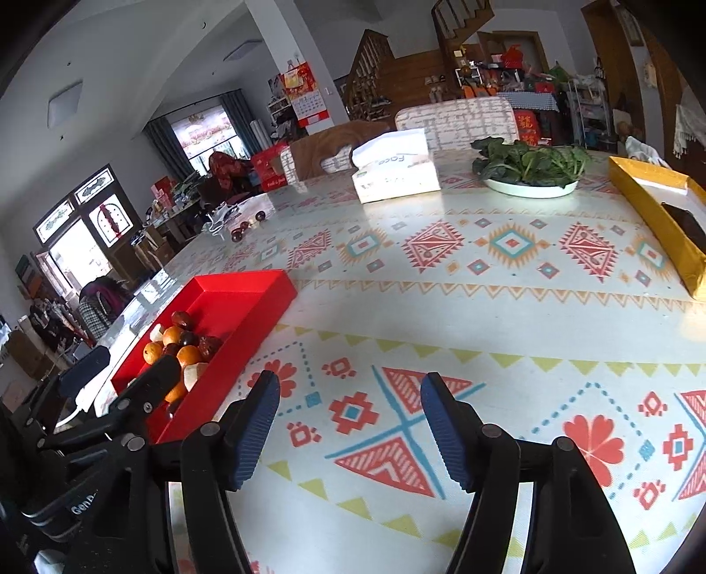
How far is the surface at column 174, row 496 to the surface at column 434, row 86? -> 413.2 cm
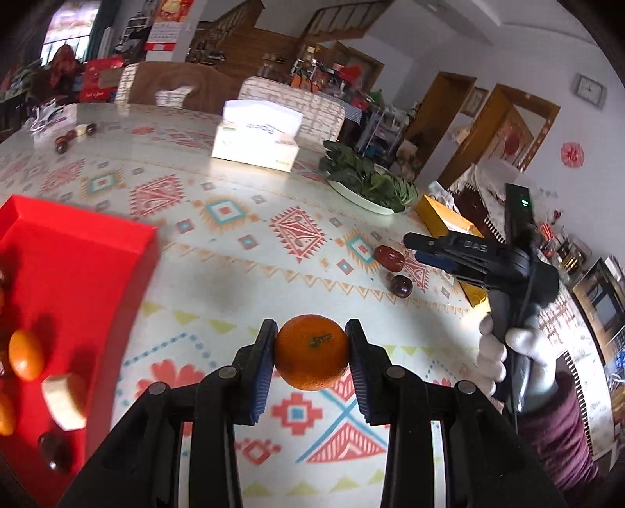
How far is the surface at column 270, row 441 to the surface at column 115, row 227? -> 20.5 cm
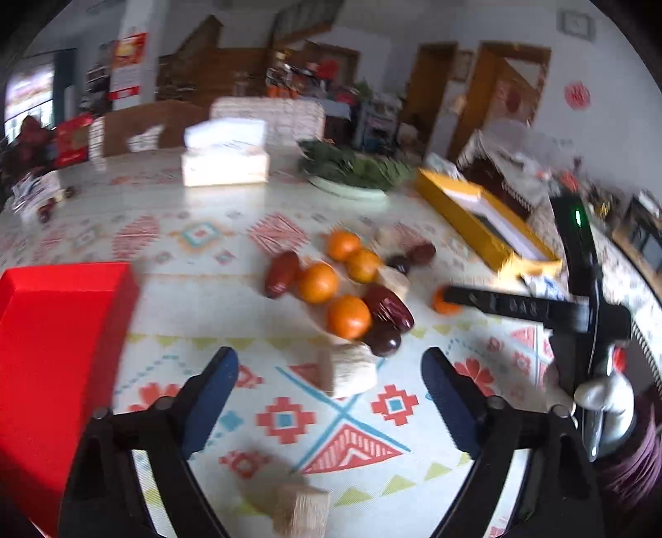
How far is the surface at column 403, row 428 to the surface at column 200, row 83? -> 429.2 cm
